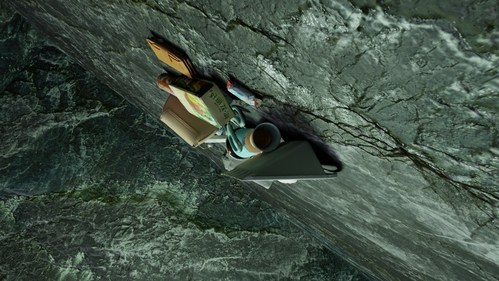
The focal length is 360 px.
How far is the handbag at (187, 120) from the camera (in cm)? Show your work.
Opposite edges: (166, 100), (212, 135)
Actual span ≈ 20.6 cm
Span in pixels = sqrt((212 - 166)^2 + (135 - 100)^2) = 58 px
Distance = focal length * actual span / span in pixels = 360 * 20.6 / 58 = 127.9 cm
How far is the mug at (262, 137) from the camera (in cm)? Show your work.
Opposite edges: (251, 137), (281, 137)
Actual span ≈ 8.3 cm
Span in pixels = 281 - 251 = 30 px
Distance = focal length * actual span / span in pixels = 360 * 8.3 / 30 = 99.6 cm
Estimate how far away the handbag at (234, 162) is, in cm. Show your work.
Opposite edges: (221, 157), (272, 182)
Actual span ≈ 22.7 cm
Span in pixels = sqrt((272 - 221)^2 + (182 - 157)^2) = 57 px
Distance = focal length * actual span / span in pixels = 360 * 22.7 / 57 = 143.4 cm
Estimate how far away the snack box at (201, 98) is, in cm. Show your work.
Opposite edges: (181, 75), (224, 125)
Actual span ≈ 19.0 cm
Span in pixels = sqrt((224 - 181)^2 + (125 - 75)^2) = 66 px
Distance = focal length * actual span / span in pixels = 360 * 19.0 / 66 = 103.6 cm
